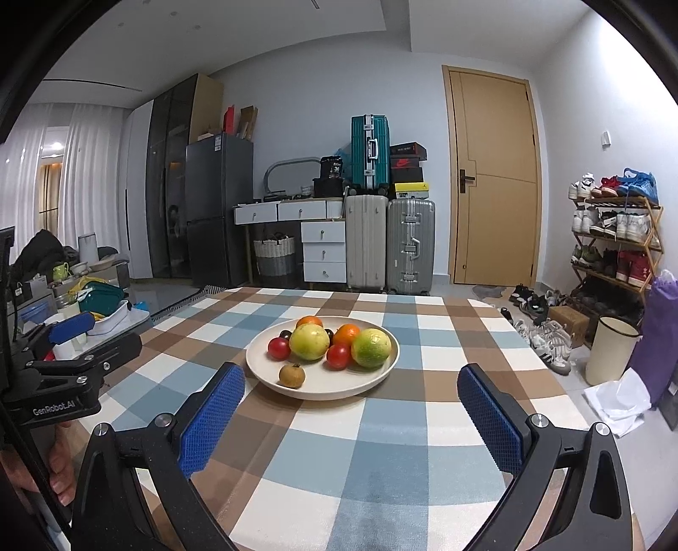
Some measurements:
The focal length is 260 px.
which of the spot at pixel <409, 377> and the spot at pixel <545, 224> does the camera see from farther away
The spot at pixel <545, 224> is further.
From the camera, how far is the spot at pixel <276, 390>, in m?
Looks like 0.255 metres.
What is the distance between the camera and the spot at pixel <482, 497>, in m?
Looks like 0.140 metres.
